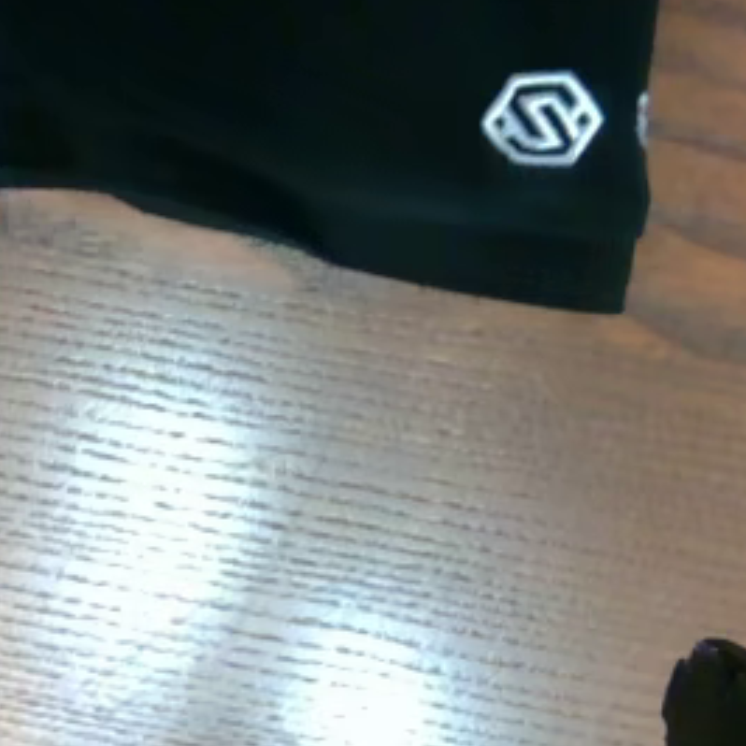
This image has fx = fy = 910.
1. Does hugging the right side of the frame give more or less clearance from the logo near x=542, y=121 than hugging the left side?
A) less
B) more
A) less
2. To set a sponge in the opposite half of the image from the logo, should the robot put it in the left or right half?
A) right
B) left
B) left
